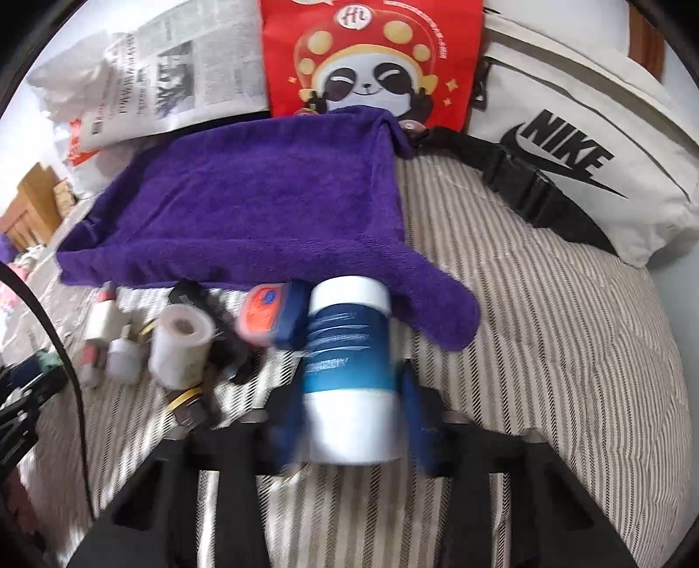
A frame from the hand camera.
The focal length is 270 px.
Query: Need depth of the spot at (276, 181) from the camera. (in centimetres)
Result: That's 21.4cm.
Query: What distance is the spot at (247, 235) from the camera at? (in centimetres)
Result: Around 17.5cm.
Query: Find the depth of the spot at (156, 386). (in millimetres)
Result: Estimated at 116mm.
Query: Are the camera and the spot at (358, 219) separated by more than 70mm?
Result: yes
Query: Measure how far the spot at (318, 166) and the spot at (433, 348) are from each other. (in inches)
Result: About 7.5in, straight-line.
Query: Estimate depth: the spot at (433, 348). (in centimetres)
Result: About 13.2cm.
